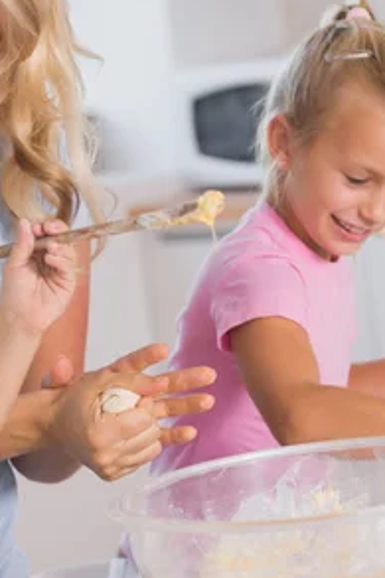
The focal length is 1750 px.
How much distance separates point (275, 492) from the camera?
149 centimetres

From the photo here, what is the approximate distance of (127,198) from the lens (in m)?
3.95

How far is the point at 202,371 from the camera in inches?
59.9

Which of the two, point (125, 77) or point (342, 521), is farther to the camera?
point (125, 77)

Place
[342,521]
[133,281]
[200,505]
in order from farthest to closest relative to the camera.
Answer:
[133,281] → [200,505] → [342,521]

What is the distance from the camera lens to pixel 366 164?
6.06ft

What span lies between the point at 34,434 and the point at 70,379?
67 mm

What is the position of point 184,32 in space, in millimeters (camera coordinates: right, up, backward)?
(-18, 591, -4043)

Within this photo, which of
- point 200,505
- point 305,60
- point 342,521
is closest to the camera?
point 342,521

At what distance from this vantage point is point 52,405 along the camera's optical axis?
65.1 inches

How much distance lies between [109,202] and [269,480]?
752 millimetres

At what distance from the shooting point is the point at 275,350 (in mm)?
1775

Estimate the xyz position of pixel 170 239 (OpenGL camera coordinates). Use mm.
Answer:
(-48, 110, -3894)

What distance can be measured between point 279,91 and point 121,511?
734mm

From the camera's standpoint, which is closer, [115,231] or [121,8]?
[115,231]

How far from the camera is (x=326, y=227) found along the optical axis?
6.21 feet

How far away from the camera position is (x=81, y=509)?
3.63 m

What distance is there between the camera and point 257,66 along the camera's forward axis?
3855mm

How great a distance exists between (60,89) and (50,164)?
80 millimetres

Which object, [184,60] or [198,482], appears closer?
[198,482]

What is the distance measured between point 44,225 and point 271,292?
31 cm

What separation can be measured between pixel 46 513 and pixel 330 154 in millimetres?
1868

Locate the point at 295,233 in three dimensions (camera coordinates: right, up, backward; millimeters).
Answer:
(113, 61, -1935)
